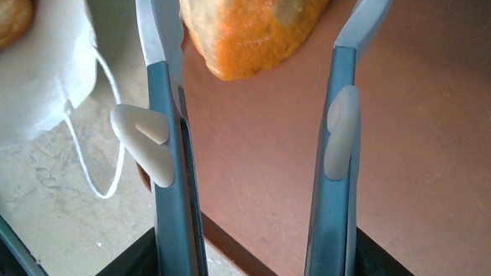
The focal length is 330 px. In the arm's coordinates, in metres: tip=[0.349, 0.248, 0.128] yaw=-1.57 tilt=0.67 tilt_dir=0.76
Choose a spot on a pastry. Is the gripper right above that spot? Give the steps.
Pastry: pixel (6, 9)
Where the gripper would land: (253, 241)
Error right in the image ≈ -0.313 m
Error up in the image ≈ 0.146 m
Image right, in the arm's axes = (cos(yaw), sin(yaw)) = (cos(-1.57), sin(-1.57)) = (0.001, -1.000)
Image up, in the arm's axes = (-sin(yaw), cos(yaw)) = (1.000, 0.001)
Move = error right · image right + error up · image up = -0.313 · (0.001, -1.000) + 0.146 · (1.000, 0.001) = (0.146, 0.313) m
Goal = tip + move = (0.349, 0.248) + (0.146, 0.313) = (0.495, 0.561) m
Distance to move = √(0.146² + 0.313²) = 0.345 m
Lined up (within 0.02 m)? 0.345 ≥ 0.02, so no
